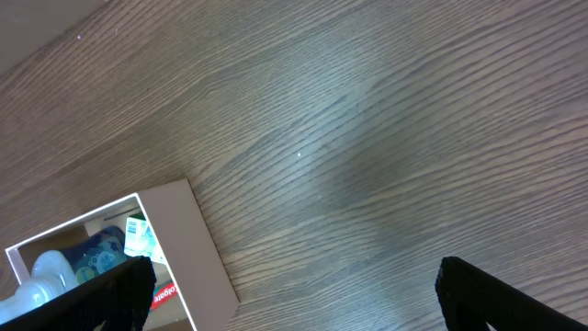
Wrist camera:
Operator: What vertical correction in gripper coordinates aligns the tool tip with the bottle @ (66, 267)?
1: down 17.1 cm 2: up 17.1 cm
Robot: 1: down 17.1 cm
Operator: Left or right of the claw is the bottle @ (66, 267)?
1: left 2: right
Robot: 1: left
